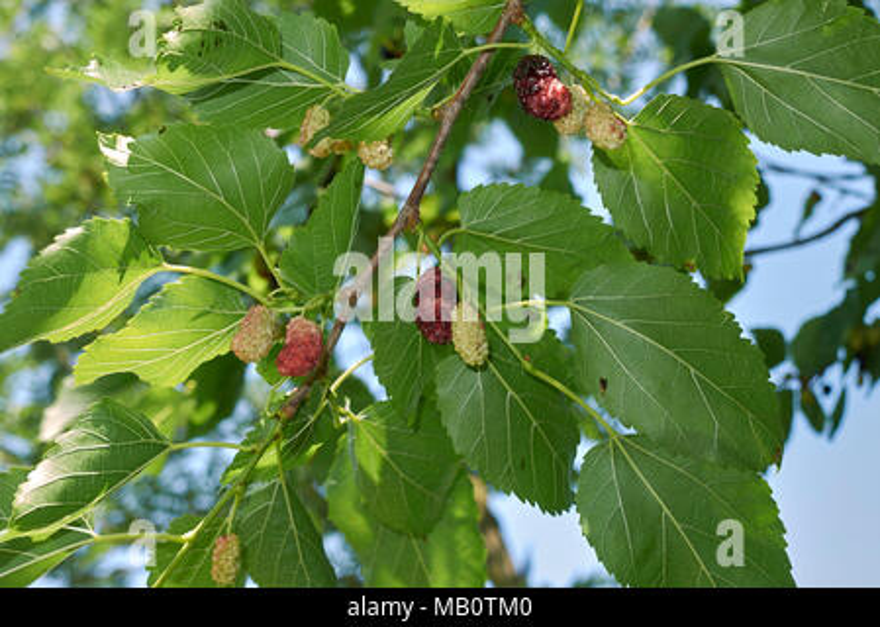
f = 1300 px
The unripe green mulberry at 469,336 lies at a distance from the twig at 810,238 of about 12.6in.
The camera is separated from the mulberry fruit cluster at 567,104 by 14.7in.
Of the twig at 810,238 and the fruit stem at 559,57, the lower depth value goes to the fruit stem.
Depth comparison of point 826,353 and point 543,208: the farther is point 826,353.
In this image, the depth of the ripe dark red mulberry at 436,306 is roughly 14.4in.
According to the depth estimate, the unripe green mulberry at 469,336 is 14.2in from the camera.
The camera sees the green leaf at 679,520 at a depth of 14.7in.
